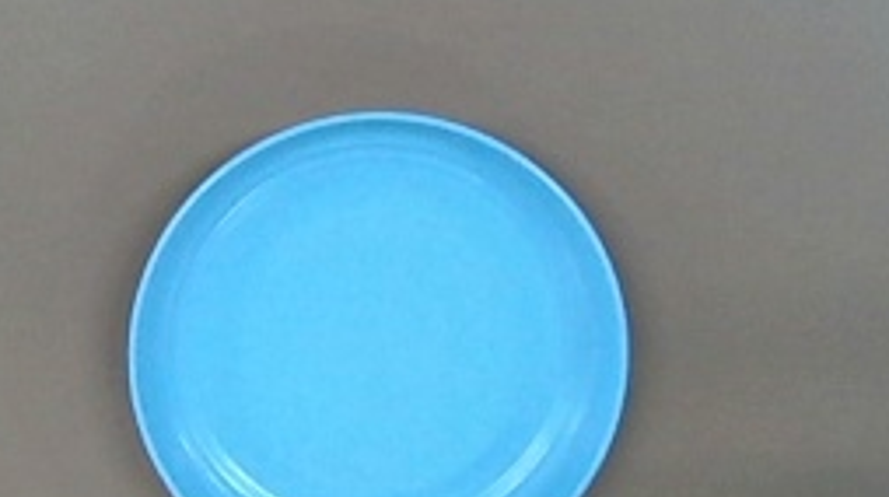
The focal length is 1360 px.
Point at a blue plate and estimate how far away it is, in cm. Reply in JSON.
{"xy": [379, 358], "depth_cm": 55.7}
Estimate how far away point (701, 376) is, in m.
0.563
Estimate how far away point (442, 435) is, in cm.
56.1
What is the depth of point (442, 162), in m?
0.541
